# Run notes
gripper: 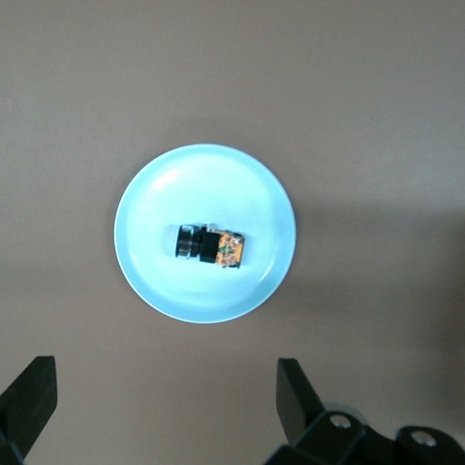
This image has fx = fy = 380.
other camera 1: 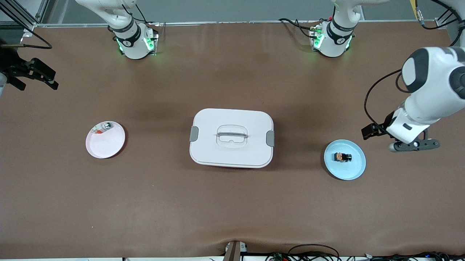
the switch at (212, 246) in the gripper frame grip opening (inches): 1.3
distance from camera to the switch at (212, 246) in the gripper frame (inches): 14.8
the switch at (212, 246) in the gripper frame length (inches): 2.6
